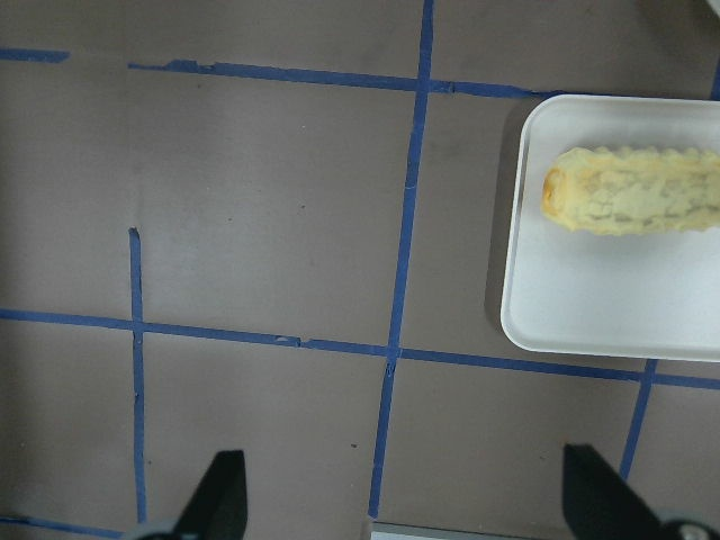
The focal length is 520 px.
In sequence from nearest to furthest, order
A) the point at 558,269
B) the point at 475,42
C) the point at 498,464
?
the point at 475,42 < the point at 558,269 < the point at 498,464

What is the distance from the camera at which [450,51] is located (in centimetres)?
42.5

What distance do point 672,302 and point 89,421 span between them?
1.872 feet

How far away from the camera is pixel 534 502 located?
52.2cm

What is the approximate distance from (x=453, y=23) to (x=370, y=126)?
104 millimetres

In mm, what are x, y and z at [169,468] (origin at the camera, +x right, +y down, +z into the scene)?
(-199, 205, 539)

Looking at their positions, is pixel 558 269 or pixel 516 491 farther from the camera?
pixel 516 491

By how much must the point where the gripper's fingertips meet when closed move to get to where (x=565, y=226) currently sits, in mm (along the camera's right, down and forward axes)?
(153, -93, 266)

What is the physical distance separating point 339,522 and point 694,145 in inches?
19.08

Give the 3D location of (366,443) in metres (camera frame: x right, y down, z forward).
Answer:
(0.004, 0.172, 0.517)

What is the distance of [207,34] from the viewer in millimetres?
432

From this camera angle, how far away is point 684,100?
0.42 m

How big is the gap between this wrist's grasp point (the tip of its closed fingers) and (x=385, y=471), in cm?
39.1

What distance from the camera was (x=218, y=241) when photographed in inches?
18.72

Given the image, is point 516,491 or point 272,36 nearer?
point 272,36

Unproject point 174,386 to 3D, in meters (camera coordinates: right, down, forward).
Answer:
(-0.184, 0.115, 0.515)

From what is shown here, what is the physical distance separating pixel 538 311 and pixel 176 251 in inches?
13.15

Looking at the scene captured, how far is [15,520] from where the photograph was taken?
0.57 meters

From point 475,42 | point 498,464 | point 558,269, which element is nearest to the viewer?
point 475,42

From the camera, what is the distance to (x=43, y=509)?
562 mm

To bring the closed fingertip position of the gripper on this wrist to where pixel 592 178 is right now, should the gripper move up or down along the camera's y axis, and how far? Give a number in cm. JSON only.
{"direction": "up", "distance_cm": 12.9}

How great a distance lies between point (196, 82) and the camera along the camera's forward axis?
1.449ft

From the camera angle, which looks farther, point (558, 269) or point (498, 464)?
point (498, 464)

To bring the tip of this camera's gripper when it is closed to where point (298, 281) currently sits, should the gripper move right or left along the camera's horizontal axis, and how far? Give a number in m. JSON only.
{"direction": "left", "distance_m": 0.070}

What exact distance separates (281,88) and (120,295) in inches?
9.64

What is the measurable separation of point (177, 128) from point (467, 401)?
36.2 centimetres

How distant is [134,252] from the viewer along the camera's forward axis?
483 mm
